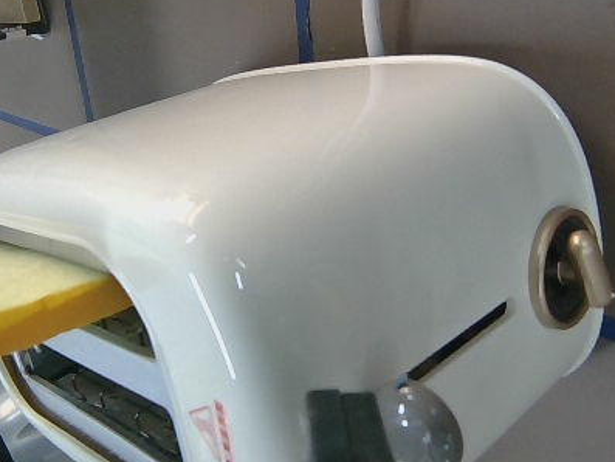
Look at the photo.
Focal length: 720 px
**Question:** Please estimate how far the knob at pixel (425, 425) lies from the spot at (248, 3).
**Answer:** Approx. 25.9 centimeters.

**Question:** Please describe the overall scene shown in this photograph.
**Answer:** A glossy white toaster is seen at close range, tilted in the frame, with a yellow-edged, pale item resting in one of its slots. A metallic dial and a transparent, rounded lever handle are visible on its end. The grey surface behind it bears strips of blue tape.

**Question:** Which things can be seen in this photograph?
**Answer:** A toaster, a yellow-edged item in one of its slots, a white cord and strips of blue tape are visible.

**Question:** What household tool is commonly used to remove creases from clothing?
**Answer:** A clothes iron

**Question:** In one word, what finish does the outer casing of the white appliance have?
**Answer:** Glossy

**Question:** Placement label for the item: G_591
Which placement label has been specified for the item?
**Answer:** The specified placement label is G_591.

